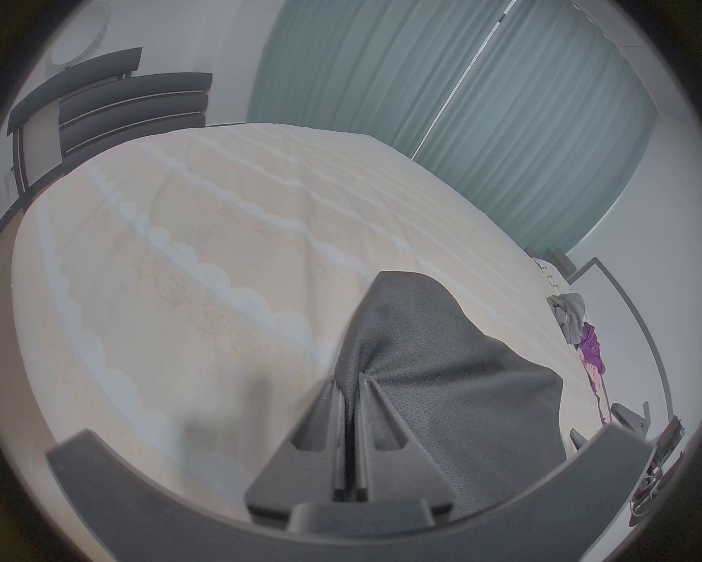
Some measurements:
pixel (394, 278) z distance from camera	14.7 cm
larger camera distance pixel (372, 210) or pixel (445, 146)	pixel (445, 146)
pixel (365, 188)/pixel (510, 255) closer to camera	pixel (365, 188)
pixel (222, 208) distance from viewpoint	13.0 cm
pixel (394, 278) to pixel (372, 210) dist	12.8 cm
viewer distance to pixel (486, 164)	108.6 cm
